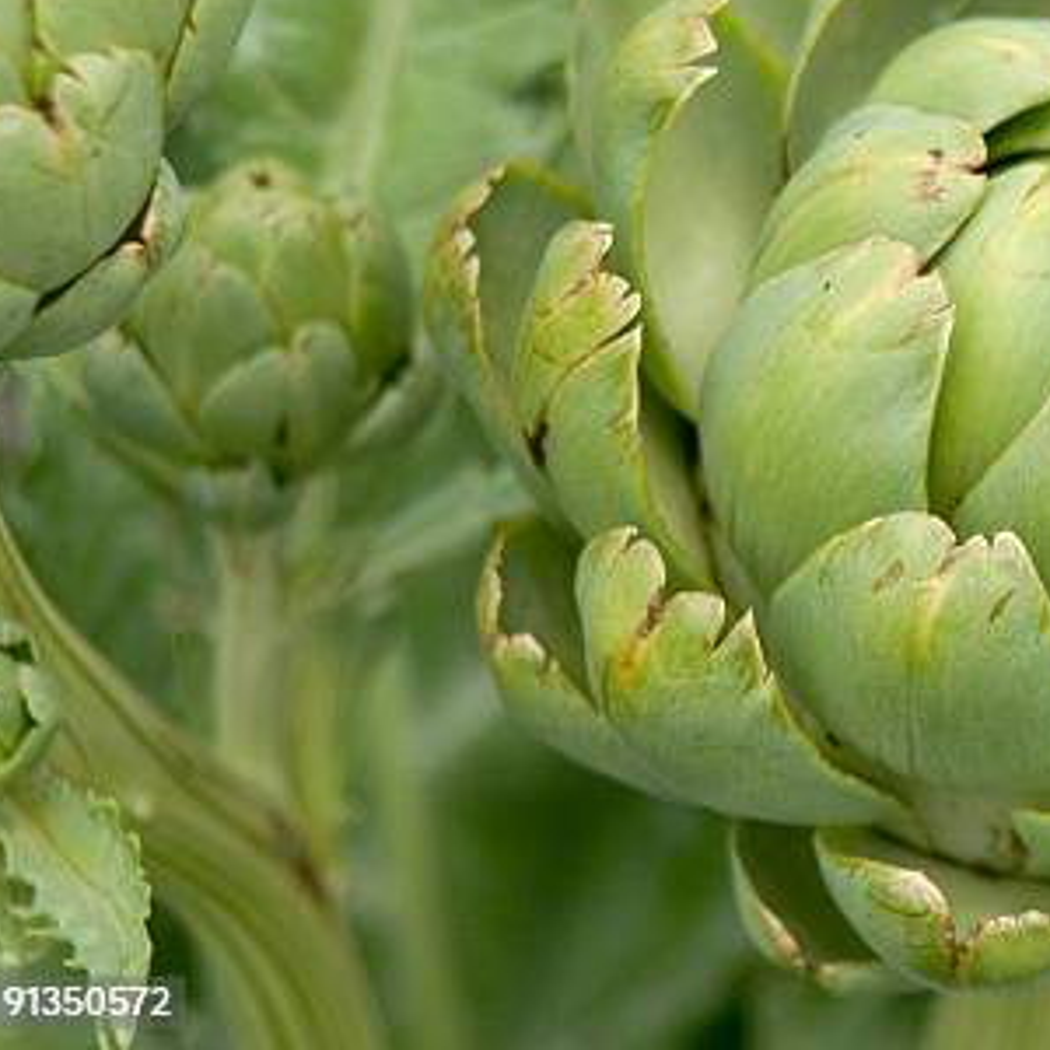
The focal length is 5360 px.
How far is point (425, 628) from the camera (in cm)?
71.5
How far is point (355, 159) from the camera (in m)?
0.585
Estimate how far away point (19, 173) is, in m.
0.438
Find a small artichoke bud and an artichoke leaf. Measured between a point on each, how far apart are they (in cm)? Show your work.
Small artichoke bud: pixel (264, 344), depth ≈ 51.2 cm
Artichoke leaf: pixel (684, 173), depth ≈ 51.0 cm
Gap across the image ≈ 4.3 cm
Depth gap = 51.2 - 51.0 = 0.2 cm
Total distance = sqrt(gap across the image^2 + depth gap^2) = sqrt(4.3^2 + 0.2^2) = 4.3 cm
